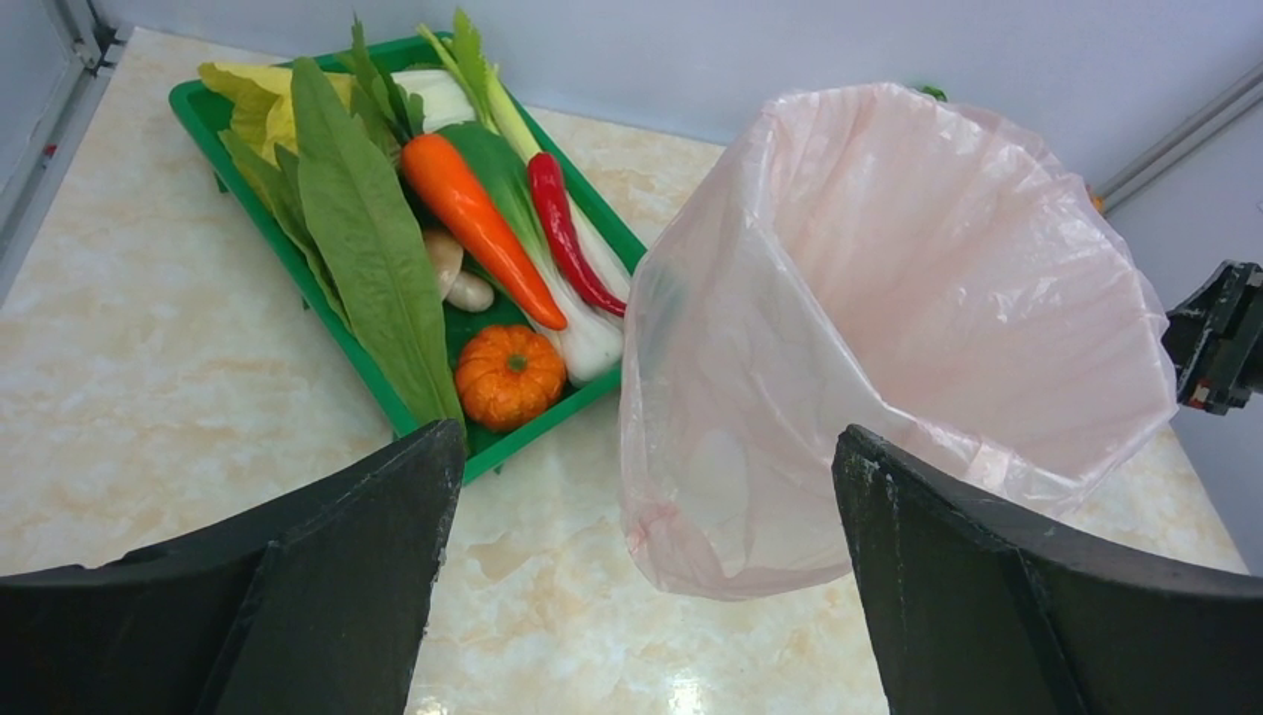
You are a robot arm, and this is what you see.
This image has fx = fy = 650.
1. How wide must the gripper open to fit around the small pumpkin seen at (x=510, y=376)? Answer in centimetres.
7.5cm
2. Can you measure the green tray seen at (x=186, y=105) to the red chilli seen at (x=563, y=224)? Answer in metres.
0.285m
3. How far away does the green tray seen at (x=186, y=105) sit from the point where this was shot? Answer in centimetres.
46.2cm
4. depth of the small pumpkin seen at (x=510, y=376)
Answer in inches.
17.6in
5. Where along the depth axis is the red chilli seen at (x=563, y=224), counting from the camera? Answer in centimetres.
49.7cm
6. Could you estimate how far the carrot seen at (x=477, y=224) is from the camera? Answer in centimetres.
45.5cm
